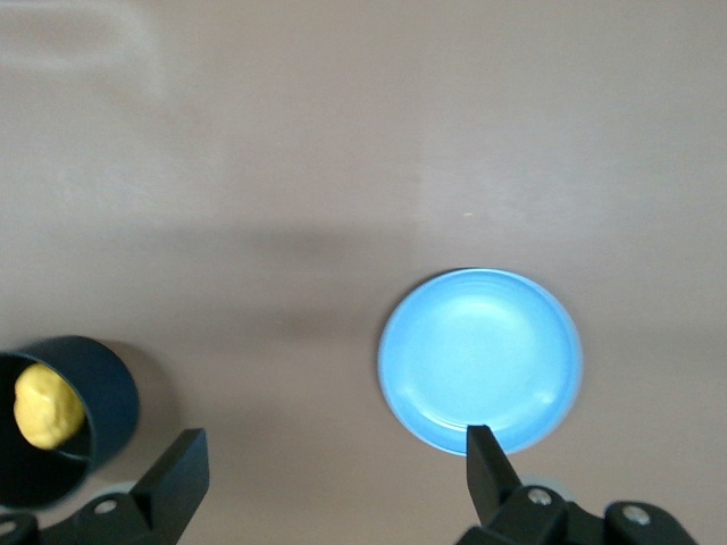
Q: Would you say the blue plate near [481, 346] is left or right of the gripper? Return JSON.
A: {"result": "right"}
